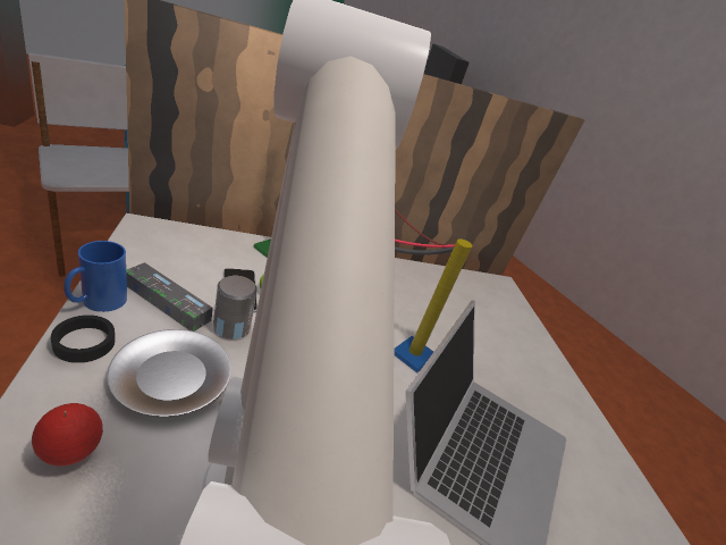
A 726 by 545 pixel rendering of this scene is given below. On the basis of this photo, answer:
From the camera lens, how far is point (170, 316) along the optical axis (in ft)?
2.884

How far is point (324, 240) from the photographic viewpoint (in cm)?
25.4

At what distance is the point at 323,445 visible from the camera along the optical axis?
19.7 centimetres

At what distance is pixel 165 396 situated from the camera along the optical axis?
2.388 feet

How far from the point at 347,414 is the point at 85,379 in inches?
27.08

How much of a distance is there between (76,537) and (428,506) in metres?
0.483

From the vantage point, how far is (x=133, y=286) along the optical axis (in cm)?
90.6

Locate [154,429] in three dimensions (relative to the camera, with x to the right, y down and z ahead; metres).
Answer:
(-0.322, 0.243, 0.681)

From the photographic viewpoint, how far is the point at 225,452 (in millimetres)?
506

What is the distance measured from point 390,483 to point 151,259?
95.0 centimetres

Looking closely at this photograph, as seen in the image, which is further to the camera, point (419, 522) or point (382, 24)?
point (382, 24)

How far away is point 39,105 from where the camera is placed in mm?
1904

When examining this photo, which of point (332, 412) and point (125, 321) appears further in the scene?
point (125, 321)

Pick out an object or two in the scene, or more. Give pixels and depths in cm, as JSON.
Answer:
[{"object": "can", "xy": [234, 307], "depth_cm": 82.5}, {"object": "laptop", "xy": [479, 450], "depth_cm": 79.9}, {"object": "box", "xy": [169, 296], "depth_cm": 87.4}]

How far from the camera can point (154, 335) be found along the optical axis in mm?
811

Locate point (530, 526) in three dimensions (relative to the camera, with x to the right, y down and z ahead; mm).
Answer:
(267, 404, 703)

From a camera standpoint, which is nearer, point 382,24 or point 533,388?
point 382,24

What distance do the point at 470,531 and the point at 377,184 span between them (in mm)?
611
